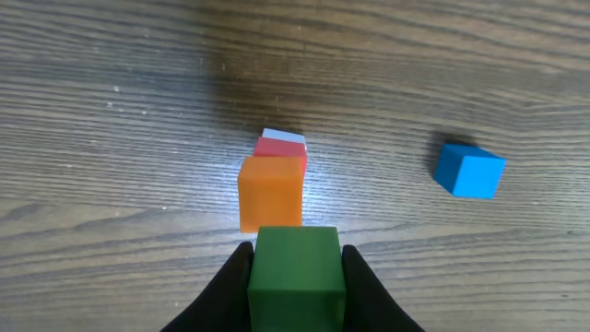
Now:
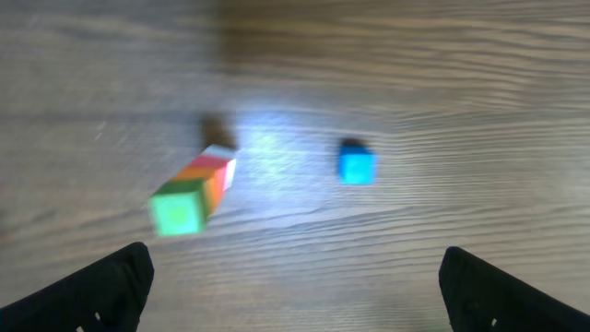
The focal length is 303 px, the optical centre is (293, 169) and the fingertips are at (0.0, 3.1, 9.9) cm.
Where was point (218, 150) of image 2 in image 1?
[281, 135]
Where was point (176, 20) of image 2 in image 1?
out of view
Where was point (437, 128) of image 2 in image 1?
[579, 129]
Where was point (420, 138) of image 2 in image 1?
[553, 141]
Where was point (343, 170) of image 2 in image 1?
[454, 176]
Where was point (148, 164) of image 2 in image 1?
[178, 148]
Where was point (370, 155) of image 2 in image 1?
[499, 159]
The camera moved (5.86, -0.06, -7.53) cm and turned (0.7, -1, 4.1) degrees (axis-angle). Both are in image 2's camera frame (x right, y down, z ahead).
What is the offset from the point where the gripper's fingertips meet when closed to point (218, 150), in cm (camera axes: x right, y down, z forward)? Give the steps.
Match in image 1: (281, 135)
Lens distortion: small
Corrected for the turn = (281, 135) rotated by (-0.7, 1, -4.1) degrees = (284, 140)
Shift in x = 284 - 218 = 66 px
Pixels from centre = 284 - 293 = -9 px
Depth = (focal length × move right - pixels from centre × move ahead) / shift = (303 × 5.86 - (-9) × (-7.53)) / 66 = (1775.58 - 67.77) / 66 = 1707.81 / 66 = 25.9 cm
Right of the camera = (x - centre x) × depth / focal length = (218 - 293) × 25.9 / 303 = -6.4 cm
Down from the camera = (y - centre y) × depth / focal length = (150 - 169) × 25.9 / 303 = -1.6 cm
From the fingertips = (right, down, depth) - fingertips = (-6.4, -1.6, 25.9) - (0.0, 3.1, 9.9) = (-6.4, -4.7, 16.0) cm
If I closed now, would that point be between the fingertips? no
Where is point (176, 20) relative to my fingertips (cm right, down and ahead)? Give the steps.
Match in image 1: out of view, so can't triangulate
Depth ≈ 23.5 cm
Right of the camera = (x - centre x) × depth / focal length = (176 - 293) × 23.5 / 303 = -9.1 cm
Down from the camera = (y - centre y) × depth / focal length = (20 - 169) × 23.5 / 303 = -11.6 cm
From the fingertips = (right, down, depth) - fingertips = (-9.1, -11.6, 23.5) - (0.0, 3.1, 9.9) = (-9.1, -14.7, 13.6) cm
If I closed now, would that point be between the fingertips? no
